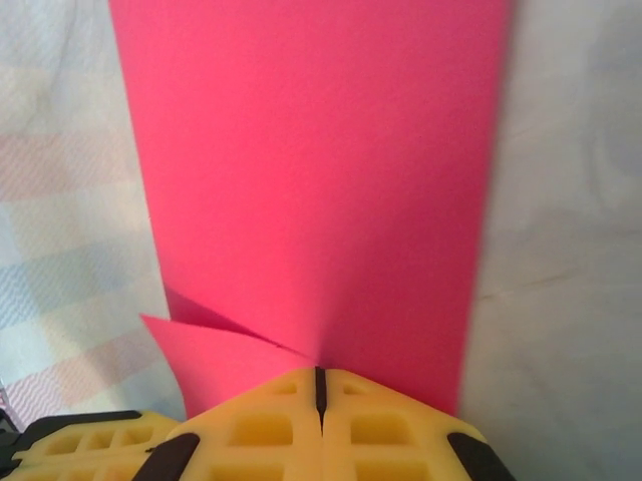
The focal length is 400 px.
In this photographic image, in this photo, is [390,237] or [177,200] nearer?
[390,237]

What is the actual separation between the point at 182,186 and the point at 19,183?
16.5cm

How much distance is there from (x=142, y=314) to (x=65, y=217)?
0.224ft

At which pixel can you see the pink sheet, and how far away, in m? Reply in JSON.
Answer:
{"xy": [321, 170], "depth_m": 0.077}

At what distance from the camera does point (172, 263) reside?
0.410ft

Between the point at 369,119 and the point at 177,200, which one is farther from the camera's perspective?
the point at 177,200

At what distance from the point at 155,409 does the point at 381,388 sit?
0.453 feet

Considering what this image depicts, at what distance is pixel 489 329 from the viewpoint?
65 millimetres

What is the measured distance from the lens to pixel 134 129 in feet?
0.388

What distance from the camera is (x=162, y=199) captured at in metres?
0.117

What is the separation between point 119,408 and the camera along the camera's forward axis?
0.212m

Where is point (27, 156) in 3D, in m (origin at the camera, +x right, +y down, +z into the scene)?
(-0.142, -0.042, 0.192)

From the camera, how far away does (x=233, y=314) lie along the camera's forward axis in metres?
0.111

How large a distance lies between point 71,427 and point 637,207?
0.178 m

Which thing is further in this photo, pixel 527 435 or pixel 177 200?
pixel 177 200

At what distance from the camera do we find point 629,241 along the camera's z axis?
0.050m

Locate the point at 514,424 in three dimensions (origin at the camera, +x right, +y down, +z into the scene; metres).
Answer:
(0.034, 0.031, 0.067)

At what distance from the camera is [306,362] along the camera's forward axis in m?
0.097
